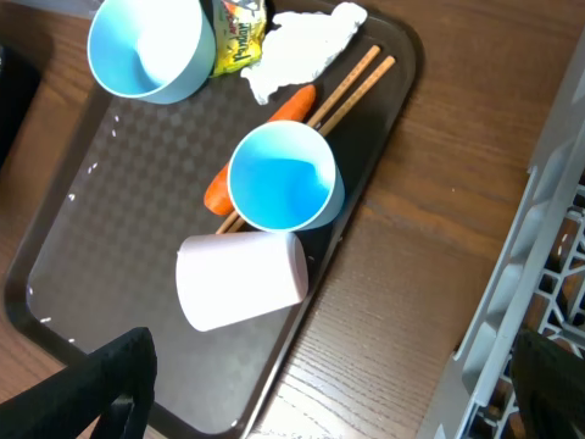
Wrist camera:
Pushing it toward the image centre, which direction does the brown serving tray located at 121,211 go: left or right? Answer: right
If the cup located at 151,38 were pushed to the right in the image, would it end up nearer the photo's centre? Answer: yes
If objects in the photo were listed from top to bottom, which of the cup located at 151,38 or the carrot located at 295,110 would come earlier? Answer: the cup
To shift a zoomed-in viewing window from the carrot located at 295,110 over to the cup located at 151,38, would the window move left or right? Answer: left
